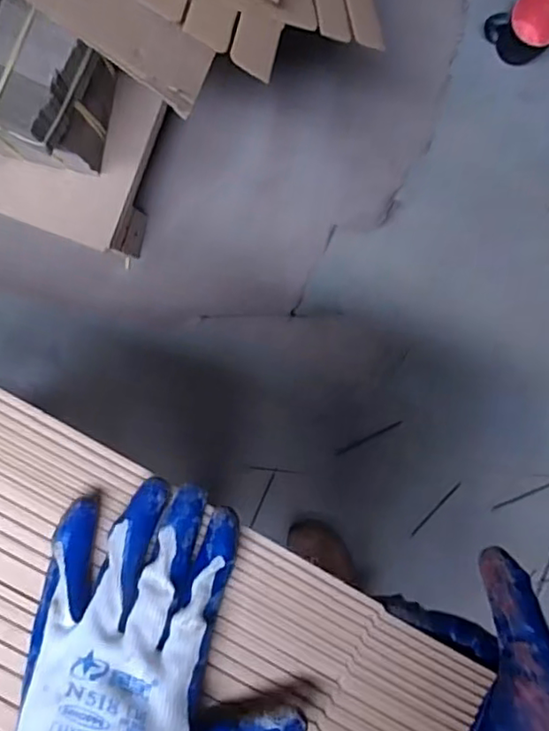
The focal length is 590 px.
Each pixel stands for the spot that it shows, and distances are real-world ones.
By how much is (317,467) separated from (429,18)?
0.82 metres

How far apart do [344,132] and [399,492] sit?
665mm

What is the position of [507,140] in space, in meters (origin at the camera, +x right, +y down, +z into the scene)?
(0.426, -0.409, 1.097)

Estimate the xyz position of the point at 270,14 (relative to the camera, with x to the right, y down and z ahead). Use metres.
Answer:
(-0.003, -0.336, 0.578)

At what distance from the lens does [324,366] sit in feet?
3.58

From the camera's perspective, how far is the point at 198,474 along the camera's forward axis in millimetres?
1060

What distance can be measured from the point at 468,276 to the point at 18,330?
0.84 meters

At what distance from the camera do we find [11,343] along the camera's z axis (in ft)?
3.61

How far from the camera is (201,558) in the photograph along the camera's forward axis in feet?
1.03

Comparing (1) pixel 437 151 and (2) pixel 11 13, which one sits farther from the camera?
(1) pixel 437 151

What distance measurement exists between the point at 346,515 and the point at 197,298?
0.49m

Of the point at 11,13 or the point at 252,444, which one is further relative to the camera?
the point at 252,444

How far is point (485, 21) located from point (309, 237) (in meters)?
0.49

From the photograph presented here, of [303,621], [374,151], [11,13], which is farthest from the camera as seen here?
[374,151]

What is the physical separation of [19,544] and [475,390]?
95.7cm

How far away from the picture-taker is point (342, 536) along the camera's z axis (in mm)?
1098

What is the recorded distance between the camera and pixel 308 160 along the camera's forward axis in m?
1.07

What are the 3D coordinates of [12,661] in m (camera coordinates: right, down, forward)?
(-0.138, 0.157, 0.308)

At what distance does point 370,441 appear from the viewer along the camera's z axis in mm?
1106

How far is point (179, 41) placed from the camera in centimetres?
54.8

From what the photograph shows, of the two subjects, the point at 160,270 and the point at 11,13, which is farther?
the point at 160,270

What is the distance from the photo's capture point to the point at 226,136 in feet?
3.54

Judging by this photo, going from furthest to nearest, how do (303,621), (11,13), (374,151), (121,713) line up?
(374,151) > (11,13) > (303,621) > (121,713)
